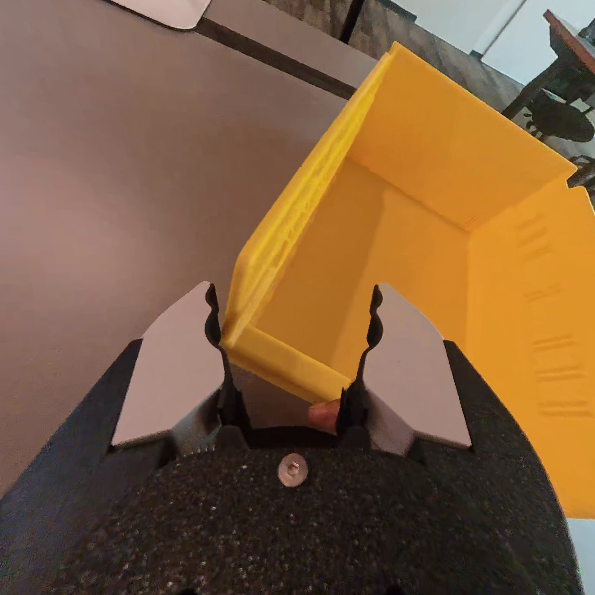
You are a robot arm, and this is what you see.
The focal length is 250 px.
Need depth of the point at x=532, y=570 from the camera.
4.1 cm
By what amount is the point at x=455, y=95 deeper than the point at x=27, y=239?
7.5 cm
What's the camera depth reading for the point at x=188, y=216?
20.0 cm
